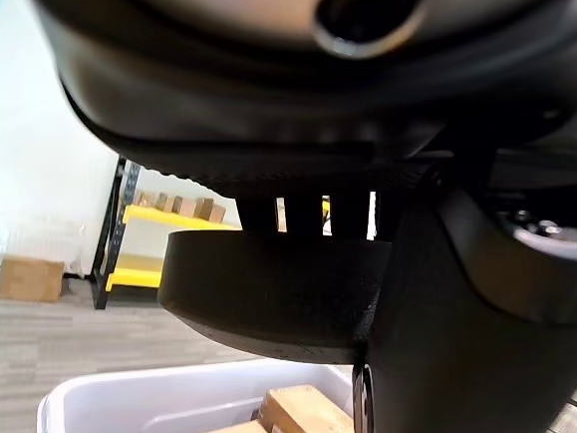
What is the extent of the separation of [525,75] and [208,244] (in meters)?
0.100

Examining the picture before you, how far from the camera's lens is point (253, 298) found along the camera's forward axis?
97 millimetres

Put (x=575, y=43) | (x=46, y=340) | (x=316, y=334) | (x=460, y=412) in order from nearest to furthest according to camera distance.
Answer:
(x=575, y=43) → (x=460, y=412) → (x=316, y=334) → (x=46, y=340)

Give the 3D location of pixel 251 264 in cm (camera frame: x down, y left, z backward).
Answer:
(1.7, 1.3, -10.3)

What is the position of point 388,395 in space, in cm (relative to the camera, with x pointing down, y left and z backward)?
(4.8, -2.6, -7.6)

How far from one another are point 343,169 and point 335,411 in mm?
694

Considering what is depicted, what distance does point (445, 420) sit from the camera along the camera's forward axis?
6.6 centimetres

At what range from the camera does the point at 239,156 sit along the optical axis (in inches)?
2.58

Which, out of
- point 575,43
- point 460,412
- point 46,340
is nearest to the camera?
point 575,43

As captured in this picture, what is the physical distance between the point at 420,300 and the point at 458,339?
0.035 ft

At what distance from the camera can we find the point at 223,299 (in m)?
0.102

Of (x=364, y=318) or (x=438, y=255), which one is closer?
(x=438, y=255)

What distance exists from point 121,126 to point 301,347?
0.077 metres

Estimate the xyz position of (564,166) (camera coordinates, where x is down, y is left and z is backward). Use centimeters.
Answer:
(-1.0, -5.2, -5.3)

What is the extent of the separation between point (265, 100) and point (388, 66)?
22 millimetres

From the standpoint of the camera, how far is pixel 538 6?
4.1cm

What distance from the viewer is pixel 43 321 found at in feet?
4.027

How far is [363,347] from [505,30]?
83mm

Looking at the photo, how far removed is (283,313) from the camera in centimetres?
9.4

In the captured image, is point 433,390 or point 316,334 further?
point 316,334

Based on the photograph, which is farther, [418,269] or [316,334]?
[316,334]

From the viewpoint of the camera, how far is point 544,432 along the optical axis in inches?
2.35

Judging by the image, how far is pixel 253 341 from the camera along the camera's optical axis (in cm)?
9.9
